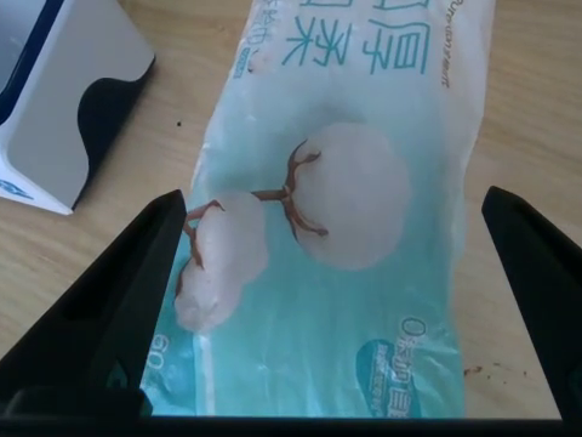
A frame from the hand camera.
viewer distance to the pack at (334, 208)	132 mm.
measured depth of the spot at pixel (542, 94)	202 mm.
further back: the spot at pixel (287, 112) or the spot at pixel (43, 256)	The spot at pixel (43, 256).
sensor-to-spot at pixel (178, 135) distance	233 mm.
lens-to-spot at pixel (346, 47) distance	155 mm.
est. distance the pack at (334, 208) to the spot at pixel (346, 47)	69 mm.
